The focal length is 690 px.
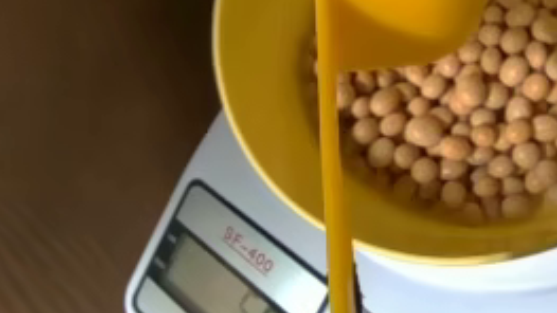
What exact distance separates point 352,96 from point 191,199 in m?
0.085

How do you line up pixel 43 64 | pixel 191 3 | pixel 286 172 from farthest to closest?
pixel 43 64, pixel 191 3, pixel 286 172

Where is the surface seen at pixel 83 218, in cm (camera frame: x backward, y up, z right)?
(-29.4, -2.6, -8.0)

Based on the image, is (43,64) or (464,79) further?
(43,64)

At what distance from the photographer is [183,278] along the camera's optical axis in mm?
240

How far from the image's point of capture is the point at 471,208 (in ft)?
0.536

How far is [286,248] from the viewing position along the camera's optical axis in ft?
0.714

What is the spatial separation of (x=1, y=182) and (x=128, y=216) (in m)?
0.079

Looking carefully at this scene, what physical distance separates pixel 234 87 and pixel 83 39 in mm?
172

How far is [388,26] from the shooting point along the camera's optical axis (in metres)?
0.110

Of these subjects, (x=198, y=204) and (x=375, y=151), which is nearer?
(x=375, y=151)

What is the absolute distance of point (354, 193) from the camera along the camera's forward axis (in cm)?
16.4

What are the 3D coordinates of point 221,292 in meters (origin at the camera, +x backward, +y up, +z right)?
(-0.230, -0.045, -0.019)

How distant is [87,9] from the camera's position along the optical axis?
319 mm

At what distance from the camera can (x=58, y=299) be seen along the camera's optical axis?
0.292 m

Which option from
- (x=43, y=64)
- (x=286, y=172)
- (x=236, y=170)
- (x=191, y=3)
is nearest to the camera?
(x=286, y=172)

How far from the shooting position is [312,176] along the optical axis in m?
0.160

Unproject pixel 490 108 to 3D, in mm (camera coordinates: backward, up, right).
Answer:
(-165, 12, 52)

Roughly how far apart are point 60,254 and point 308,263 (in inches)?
5.18

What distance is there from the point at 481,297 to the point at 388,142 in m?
0.051

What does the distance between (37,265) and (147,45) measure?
0.346ft

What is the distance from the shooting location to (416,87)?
0.572ft
